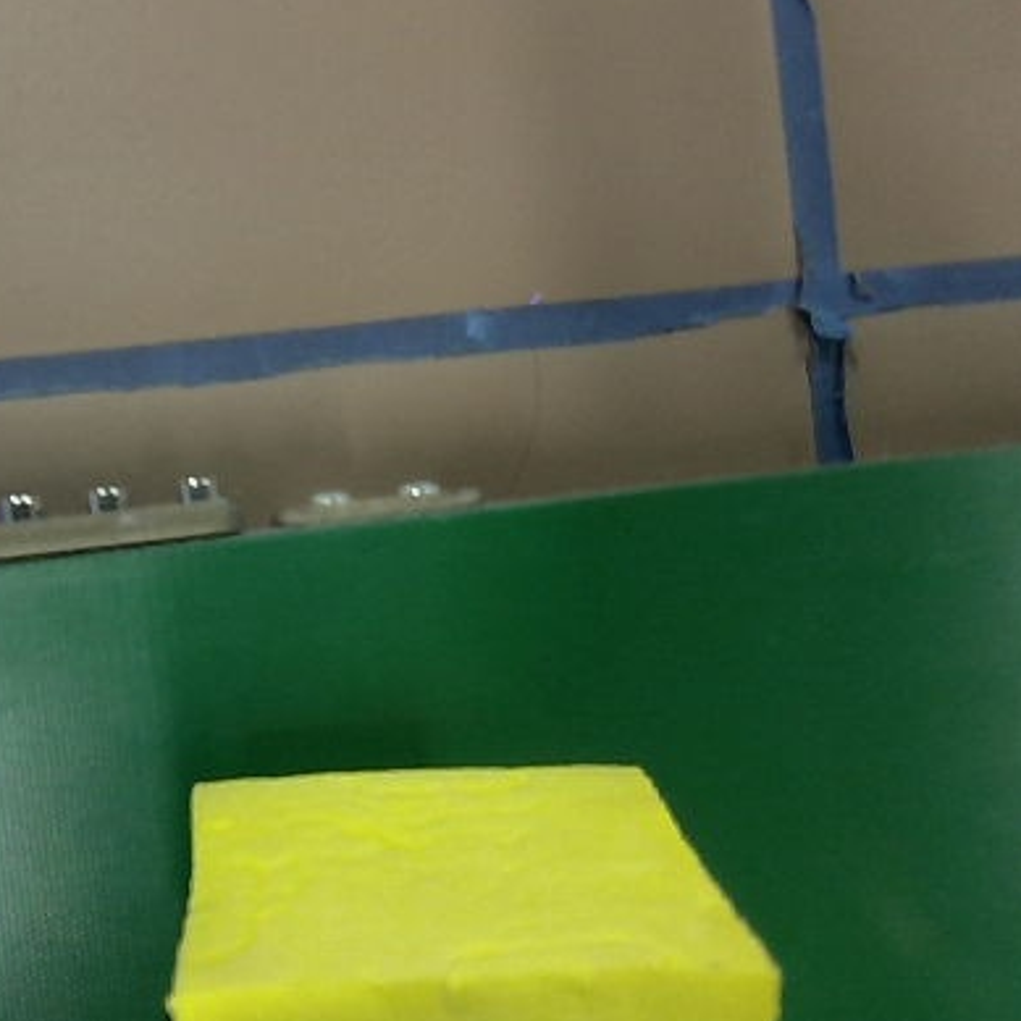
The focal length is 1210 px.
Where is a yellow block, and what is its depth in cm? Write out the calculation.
Location: (465, 985)
Endpoints: (174, 986), (778, 986)
Span in pixels = 778 − 174 = 604 px
Physical span ≈ 5.9 cm
Distance = focal length × physical span ÷ span in pixels = 1210 × 5.9 ÷ 604 = 11.8 cm
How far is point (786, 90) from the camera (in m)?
0.267
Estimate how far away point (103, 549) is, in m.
0.190
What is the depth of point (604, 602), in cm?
19.4
